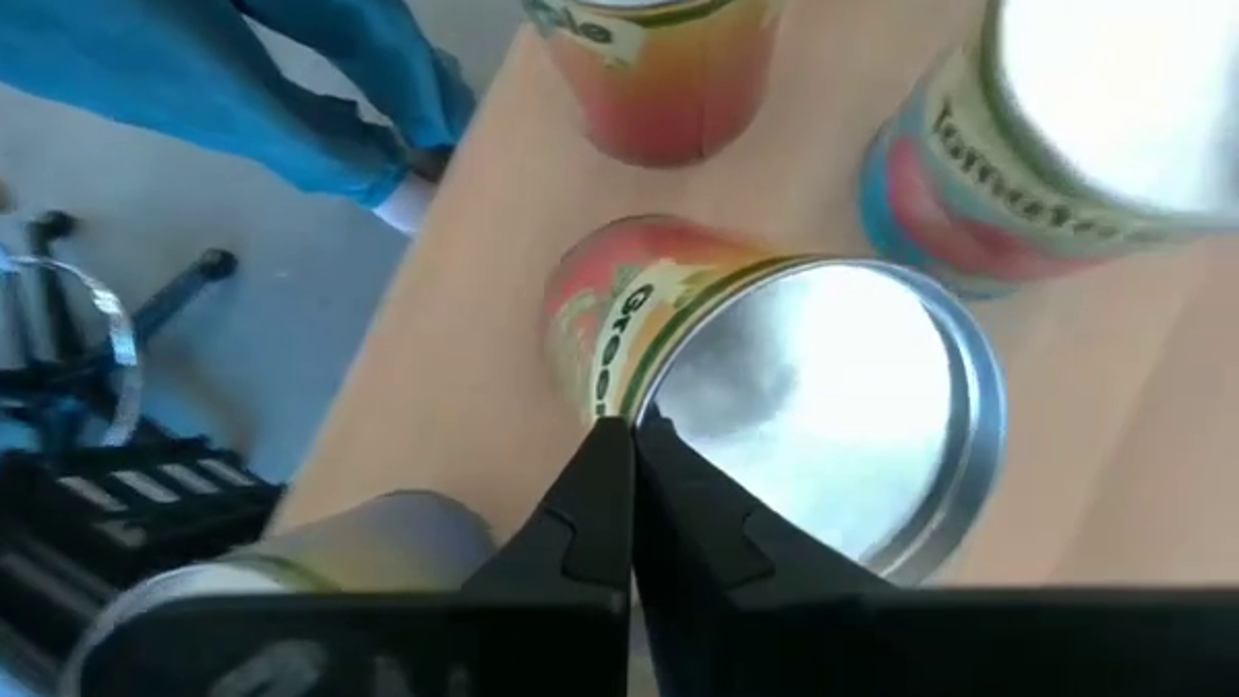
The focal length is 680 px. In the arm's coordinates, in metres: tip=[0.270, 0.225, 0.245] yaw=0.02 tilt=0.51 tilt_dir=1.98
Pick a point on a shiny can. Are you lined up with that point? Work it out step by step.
Shiny can: pixel (813, 362)
Going straight down, the gripper lands at: (680, 433)
Error right in the picture ≈ 0.030 m
Error up in the picture ≈ 0.016 m
Picture right, in the arm's axes = (cos(yaw), sin(yaw)) = (cos(0.02), sin(0.02)) = (1.000, 0.020)
Picture up, in the arm's axes = (-sin(yaw), cos(yaw)) = (-0.020, 1.000)
Move = error right × picture right + error up × picture up = 0.030 × (1.000, 0.020) + 0.016 × (-0.020, 1.000) = (0.030, 0.017) m
Goal = tip + move = (0.270, 0.225) + (0.030, 0.017) = (0.300, 0.242) m
Length of the move = √(0.030² + 0.017²) = 0.034 m
Lined up (within 0.02 m)? 0.034 ≥ 0.02, so no
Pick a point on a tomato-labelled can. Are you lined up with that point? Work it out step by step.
Tomato-labelled can: pixel (656, 32)
Going straight down, the gripper lands at: (680, 433)
Error right in the picture ≈ 0.002 m
Error up in the picture ≈ 0.083 m
Picture right, in the arm's axes = (cos(yaw), sin(yaw)) = (cos(0.02), sin(0.02)) = (1.000, 0.020)
Picture up, in the arm's axes = (-sin(yaw), cos(yaw)) = (-0.020, 1.000)
Move = error right × picture right + error up × picture up = 0.002 × (1.000, 0.020) + 0.083 × (-0.020, 1.000) = (0.000, 0.083) m
Goal = tip + move = (0.270, 0.225) + (0.000, 0.083) = (0.270, 0.308) m
Length of the move = √(0.000² + 0.083²) = 0.083 m
Lined up (within 0.02 m)? 0.083 ≥ 0.02, so no
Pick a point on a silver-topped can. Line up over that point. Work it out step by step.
Silver-topped can: pixel (1053, 164)
Going straight down, the gripper lands at: (680, 433)
Error right in the picture ≈ 0.070 m
Error up in the picture ≈ 0.049 m
Picture right, in the arm's axes = (cos(yaw), sin(yaw)) = (cos(0.02), sin(0.02)) = (1.000, 0.020)
Picture up, in the arm's axes = (-sin(yaw), cos(yaw)) = (-0.020, 1.000)
Move = error right × picture right + error up × picture up = 0.070 × (1.000, 0.020) + 0.049 × (-0.020, 1.000) = (0.069, 0.050) m
Goal = tip + move = (0.270, 0.225) + (0.069, 0.050) = (0.339, 0.275) m
Length of the move = √(0.069² + 0.050²) = 0.085 m
Lined up before moving (within 0.02 m)? 0.085 ≥ 0.02, so no
